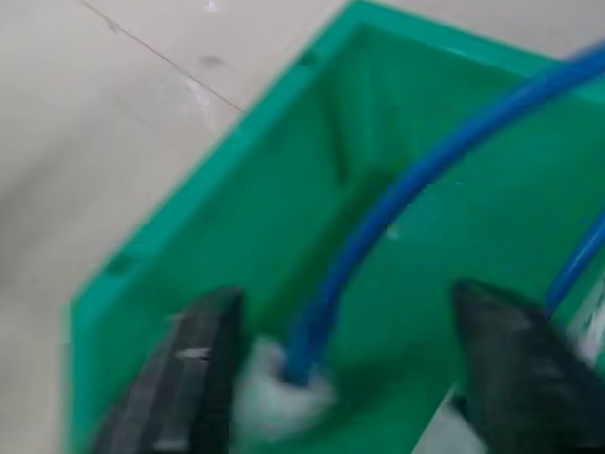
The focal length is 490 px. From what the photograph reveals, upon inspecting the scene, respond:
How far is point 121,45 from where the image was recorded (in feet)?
1.011

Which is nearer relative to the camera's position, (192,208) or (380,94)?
(192,208)

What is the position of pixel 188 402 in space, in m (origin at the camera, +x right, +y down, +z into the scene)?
(-0.015, 0.023, 0.062)

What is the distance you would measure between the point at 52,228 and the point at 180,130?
8.1cm

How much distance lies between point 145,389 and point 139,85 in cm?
25.4

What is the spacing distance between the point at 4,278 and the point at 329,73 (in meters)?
0.183

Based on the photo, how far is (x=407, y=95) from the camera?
0.556ft

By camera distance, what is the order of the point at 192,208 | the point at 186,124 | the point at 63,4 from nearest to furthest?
1. the point at 192,208
2. the point at 186,124
3. the point at 63,4

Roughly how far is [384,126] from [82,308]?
0.391 ft

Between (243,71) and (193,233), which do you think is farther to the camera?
(243,71)

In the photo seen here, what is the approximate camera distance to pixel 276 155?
0.502 ft

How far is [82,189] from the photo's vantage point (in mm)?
251

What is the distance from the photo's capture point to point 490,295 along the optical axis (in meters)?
0.088

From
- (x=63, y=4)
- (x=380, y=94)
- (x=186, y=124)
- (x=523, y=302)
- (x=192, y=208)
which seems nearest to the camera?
(x=523, y=302)

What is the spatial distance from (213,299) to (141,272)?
0.045m

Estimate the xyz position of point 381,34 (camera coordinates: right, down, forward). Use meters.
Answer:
(0.026, -0.063, 0.161)

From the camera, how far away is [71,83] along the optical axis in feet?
0.976

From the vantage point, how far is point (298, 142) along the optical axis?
160 mm

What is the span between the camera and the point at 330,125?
168 millimetres

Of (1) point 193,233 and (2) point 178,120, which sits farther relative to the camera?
(2) point 178,120

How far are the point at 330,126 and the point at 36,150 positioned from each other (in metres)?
0.189

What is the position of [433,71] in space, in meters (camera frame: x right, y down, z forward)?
(0.042, -0.050, 0.159)

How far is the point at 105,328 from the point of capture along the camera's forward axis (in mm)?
125
